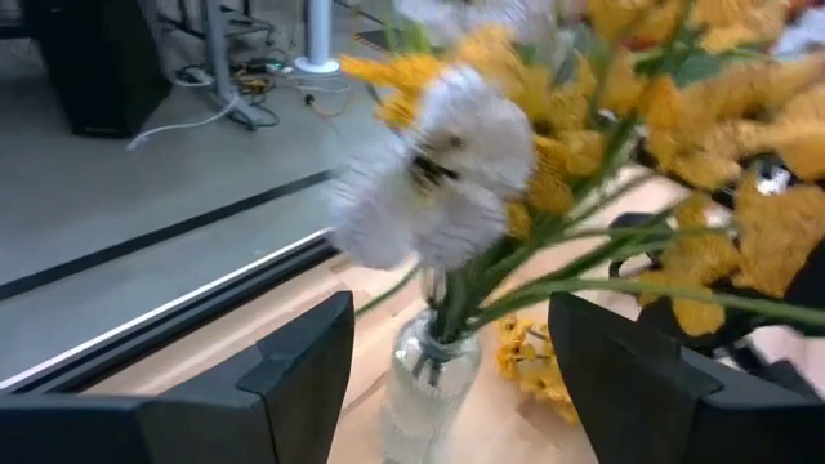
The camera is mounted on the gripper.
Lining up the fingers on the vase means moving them 0.6 cm left and 9.4 cm down.
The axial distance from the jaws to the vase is 9.2 cm.
